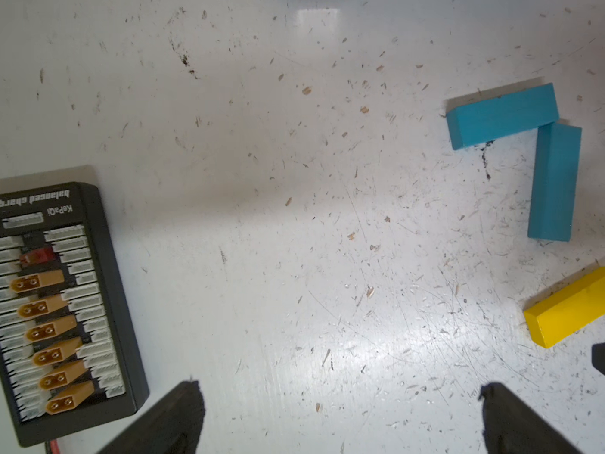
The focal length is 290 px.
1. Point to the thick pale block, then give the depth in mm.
I don't see any thick pale block in this image.
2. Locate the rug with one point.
I can't answer that: there isn't a rug in the photo.
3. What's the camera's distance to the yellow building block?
Around 220 millimeters.
